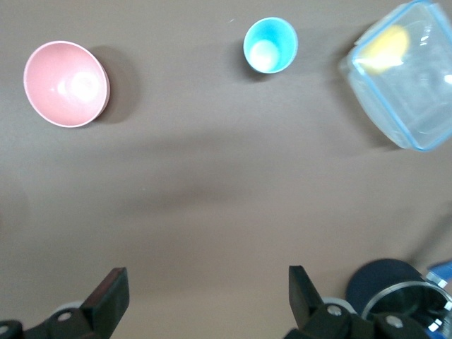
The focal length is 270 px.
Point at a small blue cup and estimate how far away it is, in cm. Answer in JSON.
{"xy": [270, 42], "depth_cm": 46.4}
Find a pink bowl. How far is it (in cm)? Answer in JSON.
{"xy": [66, 85], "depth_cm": 48.2}
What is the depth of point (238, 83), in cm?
48.6
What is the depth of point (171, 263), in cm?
56.8
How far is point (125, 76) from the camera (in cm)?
48.9
